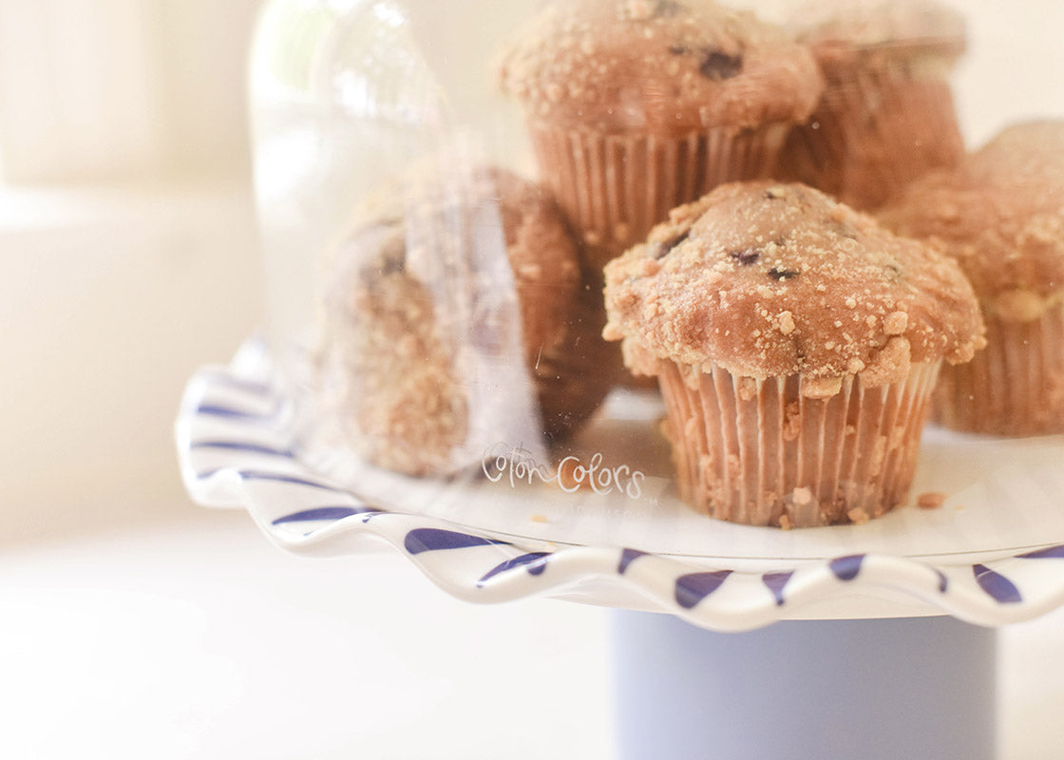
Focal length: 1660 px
The browned muffin top located at (787, 293) — real length, in millimeters? No need to be exact.
=> 84
What's the range from the camera to the browned muffin top located at (787, 293), in millimeters? No need to be exact.
=> 367
